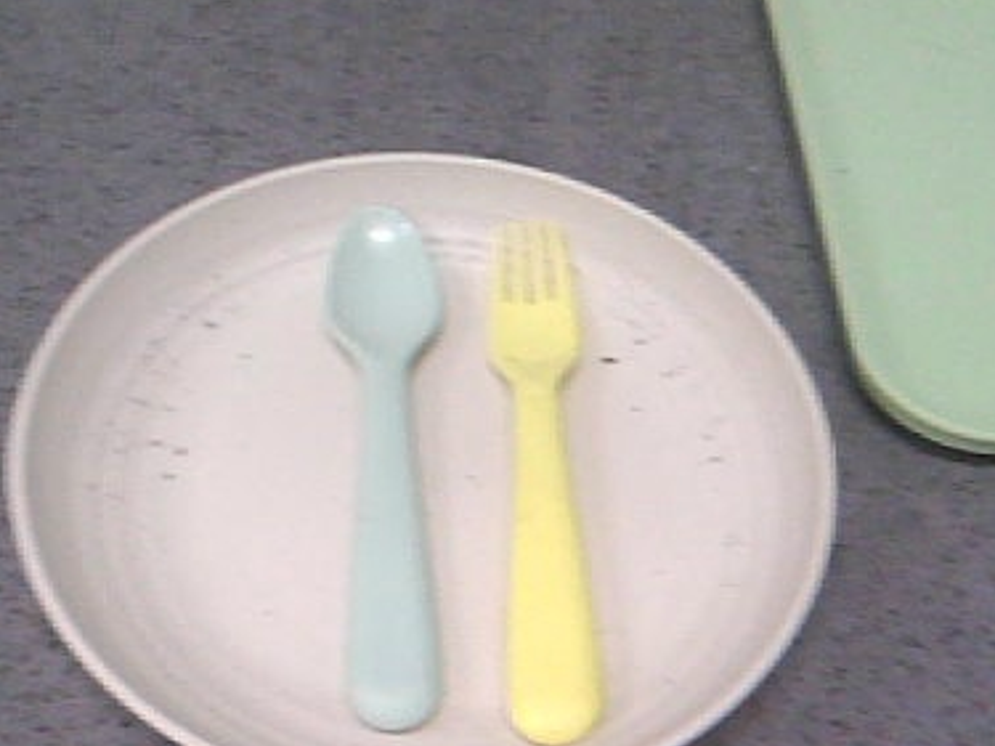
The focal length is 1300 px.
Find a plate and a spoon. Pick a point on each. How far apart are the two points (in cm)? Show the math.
Plate: at (184, 418), depth ≈ 34.9 cm
Spoon: at (386, 293), depth ≈ 36.3 cm
Difference across the image ≈ 6.4 cm
Depth difference = 36.3 − 34.9 = 1.4 cm
Straight-line distance = √(difference across the image² + depth difference²) = √(6.4² + 1.4²) = 6.6 cm
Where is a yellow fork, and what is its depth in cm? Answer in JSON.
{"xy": [534, 303], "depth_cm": 36.9}
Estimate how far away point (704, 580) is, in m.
0.330
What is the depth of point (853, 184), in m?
0.412
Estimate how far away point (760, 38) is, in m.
0.452
